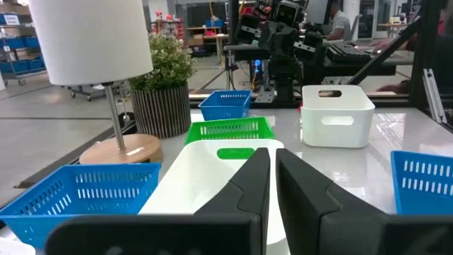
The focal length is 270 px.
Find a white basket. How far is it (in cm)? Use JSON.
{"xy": [330, 126], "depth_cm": 54.2}
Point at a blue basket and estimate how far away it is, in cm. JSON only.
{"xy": [84, 189], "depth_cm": 40.1}
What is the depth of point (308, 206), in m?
0.064
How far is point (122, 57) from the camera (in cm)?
39.5
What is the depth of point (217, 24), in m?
3.967
